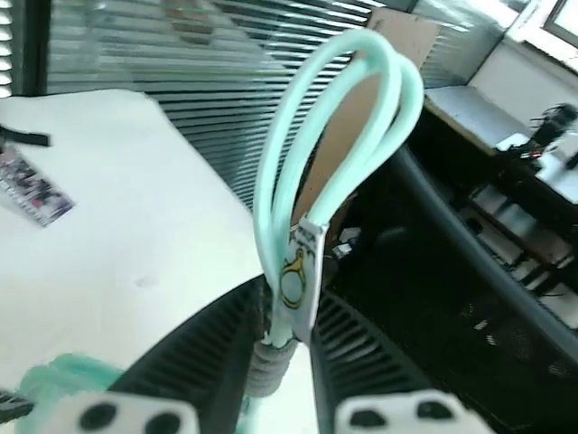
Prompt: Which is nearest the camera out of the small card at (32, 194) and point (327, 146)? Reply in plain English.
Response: Measured from the camera, the closer of the small card at (32, 194) and point (327, 146) is the small card at (32, 194).

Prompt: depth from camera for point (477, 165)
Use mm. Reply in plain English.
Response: From the lens, point (477, 165) is about 1333 millimeters away.

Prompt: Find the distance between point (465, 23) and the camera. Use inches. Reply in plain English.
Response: The distance between the lens and point (465, 23) is 50.5 inches.

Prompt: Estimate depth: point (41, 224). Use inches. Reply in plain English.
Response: Point (41, 224) appears at a camera distance of 18.3 inches.

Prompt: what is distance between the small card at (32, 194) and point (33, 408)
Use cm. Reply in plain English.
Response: distance from the small card at (32, 194) to point (33, 408) is roughly 35.9 centimeters

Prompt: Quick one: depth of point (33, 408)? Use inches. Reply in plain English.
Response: Measured from the camera, point (33, 408) is 7.2 inches away.

